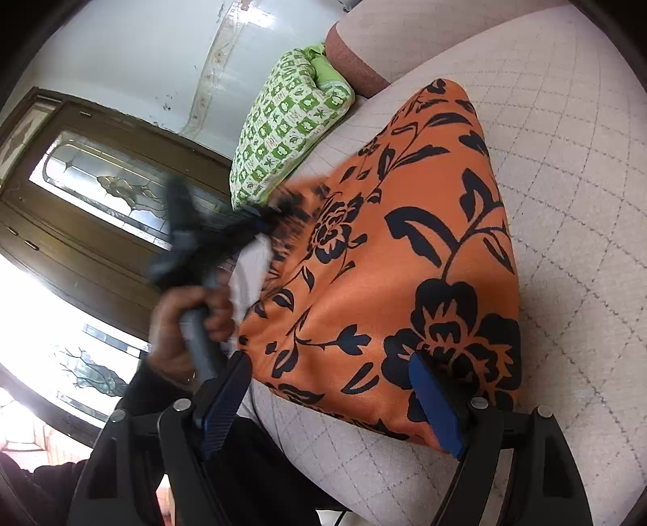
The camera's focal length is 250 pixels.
Farther one, the spot at (328, 446) or the spot at (229, 240)? spot at (229, 240)
Out of the spot at (520, 276) and the spot at (173, 283), which is closer in? spot at (520, 276)
I want to know how far the spot at (196, 297) is from the camera. Measure in cm. Digits only. 20.2
